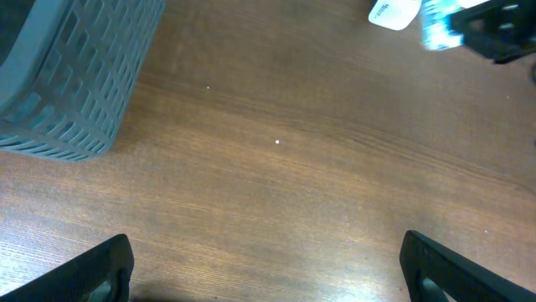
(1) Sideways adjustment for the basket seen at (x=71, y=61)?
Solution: left 17.8 centimeters
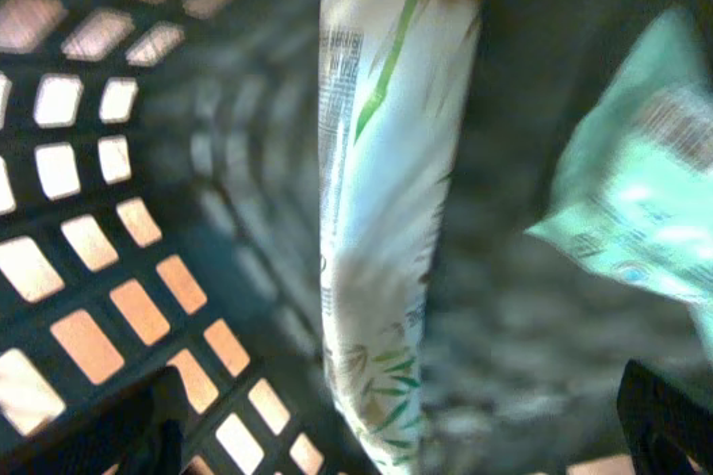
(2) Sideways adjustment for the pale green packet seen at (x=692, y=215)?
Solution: right 8.4 centimeters
